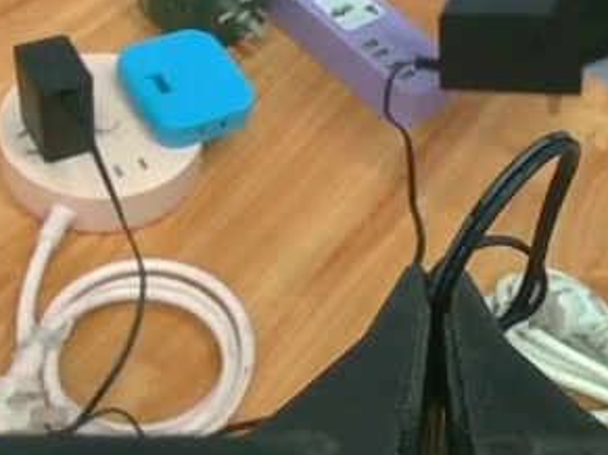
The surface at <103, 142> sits 47 centimeters from the camera.
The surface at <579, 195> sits 53 centimeters from the camera.
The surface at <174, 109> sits 47 centimeters from the camera.
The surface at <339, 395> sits 9 centimeters from the camera.
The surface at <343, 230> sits 50 centimeters from the camera.
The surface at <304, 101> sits 55 centimeters from the camera.
